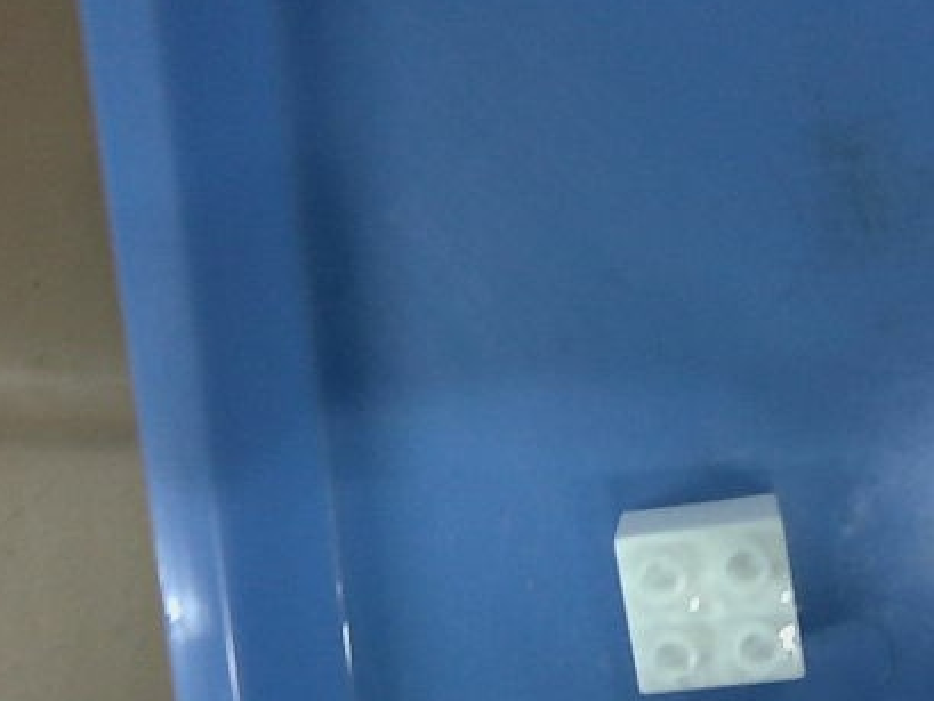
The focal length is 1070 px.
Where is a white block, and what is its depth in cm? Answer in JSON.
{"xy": [702, 567], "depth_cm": 19.7}
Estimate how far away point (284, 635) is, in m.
0.215
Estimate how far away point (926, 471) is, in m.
0.210
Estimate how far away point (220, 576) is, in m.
0.197
